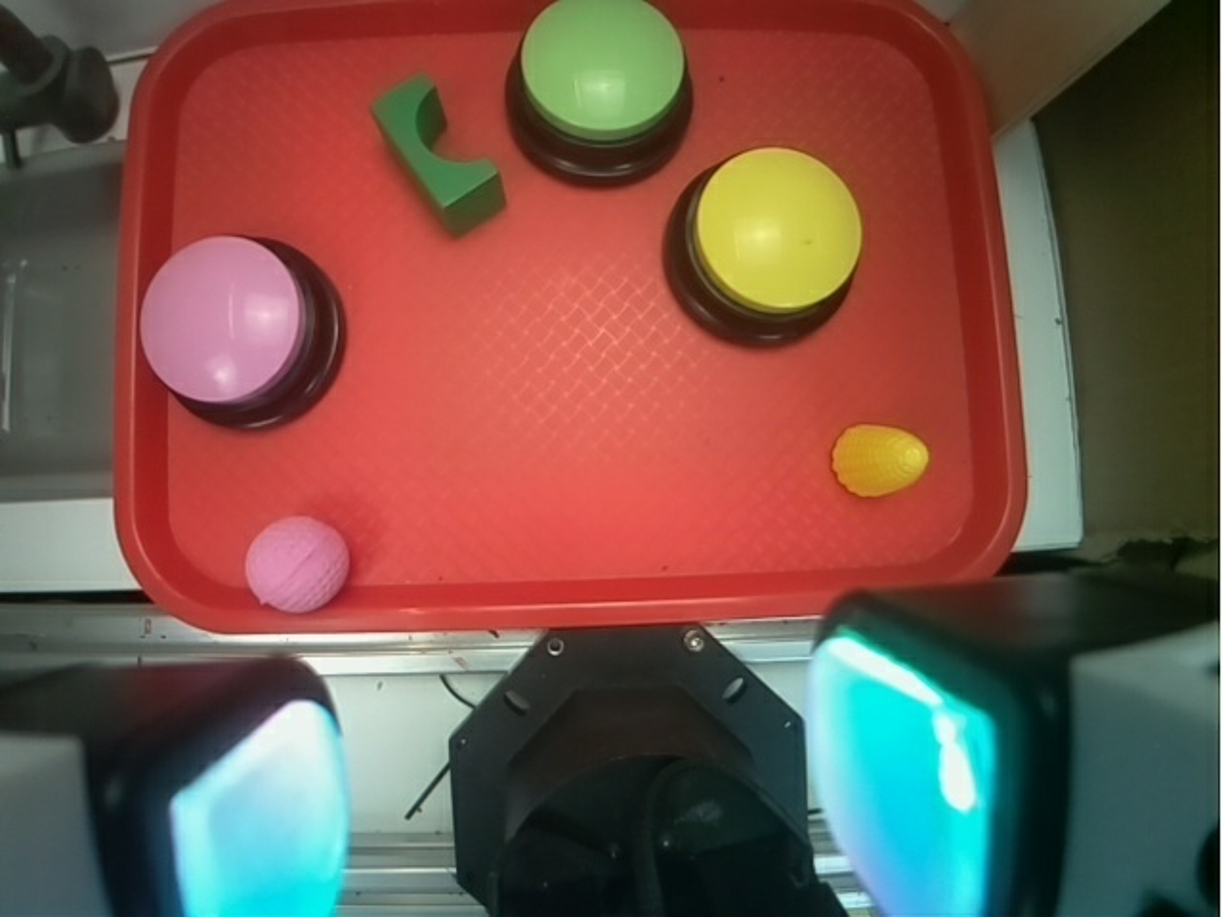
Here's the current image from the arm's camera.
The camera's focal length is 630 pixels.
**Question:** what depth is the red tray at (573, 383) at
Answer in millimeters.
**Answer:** 315 mm

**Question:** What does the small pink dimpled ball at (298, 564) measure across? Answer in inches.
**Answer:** 1.7 in

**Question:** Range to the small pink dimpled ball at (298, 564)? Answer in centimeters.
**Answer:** 26.4 cm

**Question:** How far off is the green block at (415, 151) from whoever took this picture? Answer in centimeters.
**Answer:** 28.9 cm

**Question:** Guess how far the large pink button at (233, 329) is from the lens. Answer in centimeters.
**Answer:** 26.6 cm

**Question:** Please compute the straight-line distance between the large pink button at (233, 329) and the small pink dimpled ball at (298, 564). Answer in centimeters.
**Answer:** 10.5 cm

